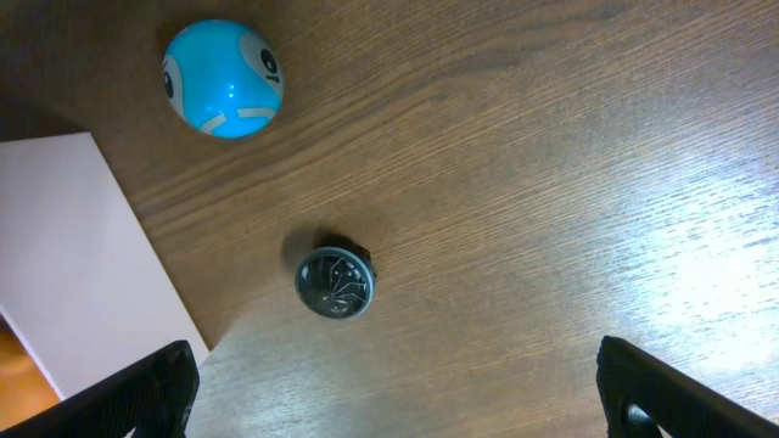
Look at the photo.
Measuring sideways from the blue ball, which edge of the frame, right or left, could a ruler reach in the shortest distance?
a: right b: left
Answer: b
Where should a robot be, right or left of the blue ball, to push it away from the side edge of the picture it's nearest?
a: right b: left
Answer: b
